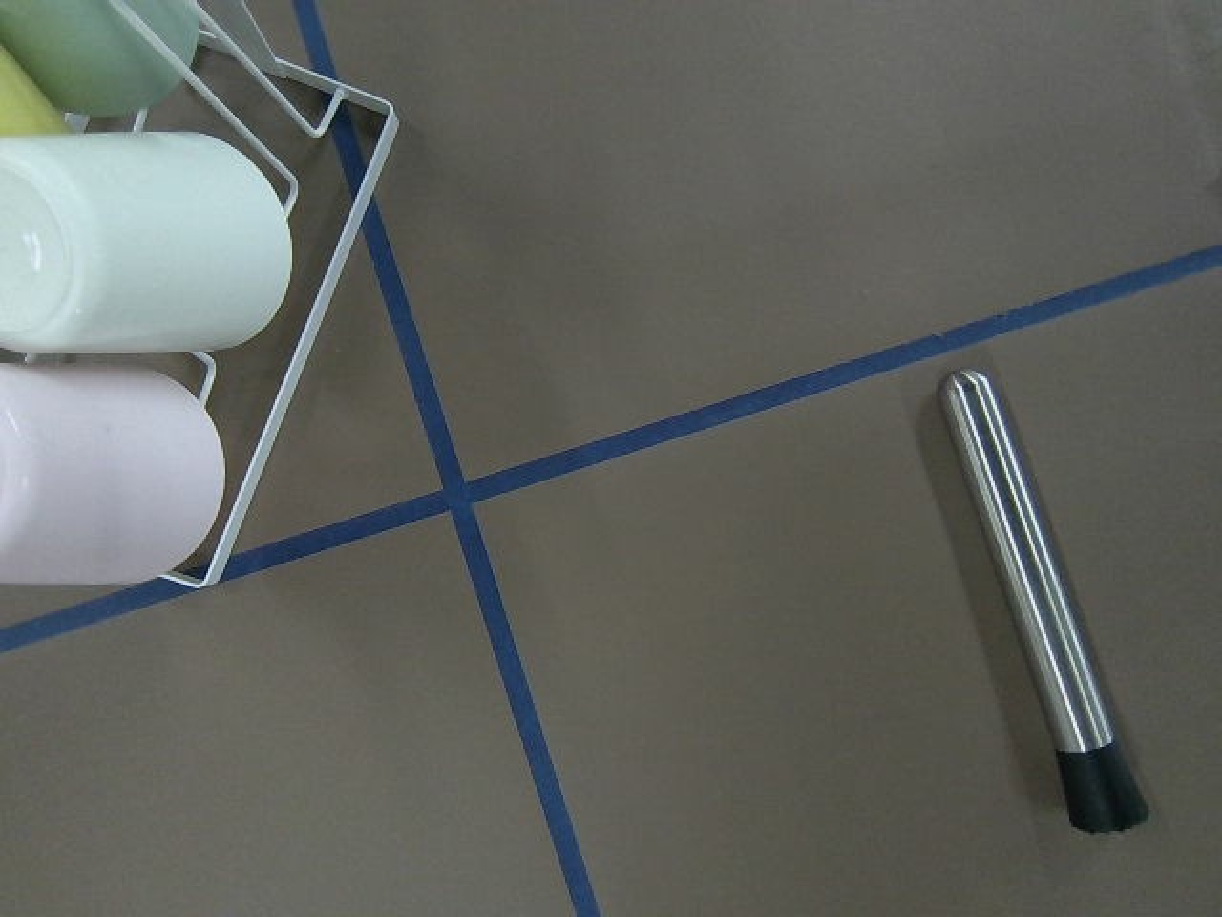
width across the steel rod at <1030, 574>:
3cm
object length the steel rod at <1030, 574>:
21cm
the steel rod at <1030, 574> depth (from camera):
40cm
